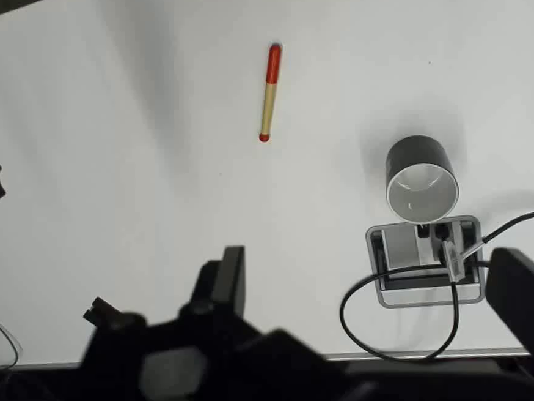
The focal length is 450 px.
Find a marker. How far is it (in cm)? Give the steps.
Position in the image: (274, 54)
Endpoints: (264, 142), (276, 43)
Apparent span = sqrt((276 - 264)^2 + (142 - 43)^2) = 100 px
True span: about 13.5 cm
Distance from the camera = focal length * true span / apparent span = 450 * 13.5 / 100 = 60.8 cm
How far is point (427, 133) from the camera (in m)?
0.598
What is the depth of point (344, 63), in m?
0.577
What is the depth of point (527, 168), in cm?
59.4
